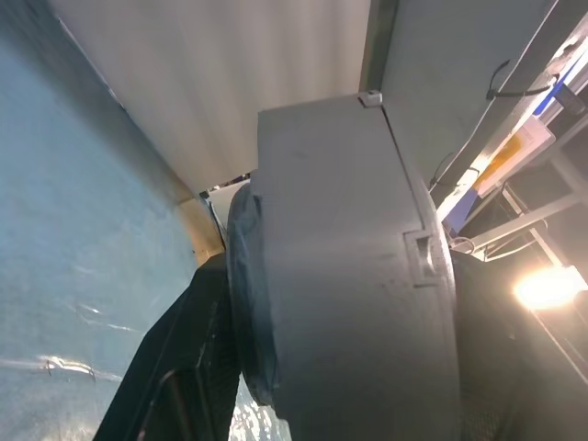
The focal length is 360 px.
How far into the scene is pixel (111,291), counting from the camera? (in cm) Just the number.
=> 28.2
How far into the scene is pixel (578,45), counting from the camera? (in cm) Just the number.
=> 28.1
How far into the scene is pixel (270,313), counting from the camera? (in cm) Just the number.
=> 6.4
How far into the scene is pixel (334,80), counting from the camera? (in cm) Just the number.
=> 75.9
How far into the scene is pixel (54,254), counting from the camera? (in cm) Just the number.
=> 22.9
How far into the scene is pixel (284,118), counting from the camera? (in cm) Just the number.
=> 8.8
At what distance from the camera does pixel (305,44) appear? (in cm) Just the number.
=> 64.5
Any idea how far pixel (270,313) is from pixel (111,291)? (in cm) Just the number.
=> 26.2
